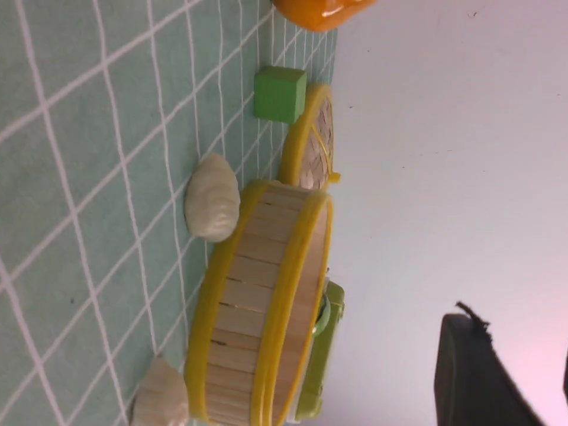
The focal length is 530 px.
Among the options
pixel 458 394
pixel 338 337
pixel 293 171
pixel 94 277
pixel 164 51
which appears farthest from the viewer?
pixel 338 337

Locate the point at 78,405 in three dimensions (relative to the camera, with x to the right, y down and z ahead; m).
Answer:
(-0.095, 0.089, 0.254)

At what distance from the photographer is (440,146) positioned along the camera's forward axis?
793 millimetres

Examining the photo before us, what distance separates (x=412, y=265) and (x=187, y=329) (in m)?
0.611

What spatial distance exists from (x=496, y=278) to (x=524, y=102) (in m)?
0.312

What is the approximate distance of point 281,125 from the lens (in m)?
0.548

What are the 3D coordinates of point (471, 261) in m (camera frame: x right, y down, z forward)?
(0.317, 0.081, 0.884)

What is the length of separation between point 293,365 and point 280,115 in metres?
0.284

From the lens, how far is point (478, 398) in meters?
0.084

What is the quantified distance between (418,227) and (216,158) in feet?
1.930

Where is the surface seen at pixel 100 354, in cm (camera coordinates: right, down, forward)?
(-8.8, 6.8, 26.4)

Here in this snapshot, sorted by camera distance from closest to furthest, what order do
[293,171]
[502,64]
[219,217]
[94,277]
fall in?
[94,277]
[219,217]
[293,171]
[502,64]

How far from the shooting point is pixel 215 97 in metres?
0.344

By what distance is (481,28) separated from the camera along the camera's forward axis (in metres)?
0.694

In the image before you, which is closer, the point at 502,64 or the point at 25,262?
the point at 25,262

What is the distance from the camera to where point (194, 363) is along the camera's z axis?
0.399 m

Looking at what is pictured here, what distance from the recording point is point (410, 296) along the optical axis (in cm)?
95.7

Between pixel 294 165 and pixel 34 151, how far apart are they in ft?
1.301

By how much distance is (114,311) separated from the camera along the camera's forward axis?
269 millimetres

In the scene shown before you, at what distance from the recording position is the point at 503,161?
781mm

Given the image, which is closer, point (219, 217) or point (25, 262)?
point (25, 262)

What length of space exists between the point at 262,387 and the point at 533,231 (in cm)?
60.7
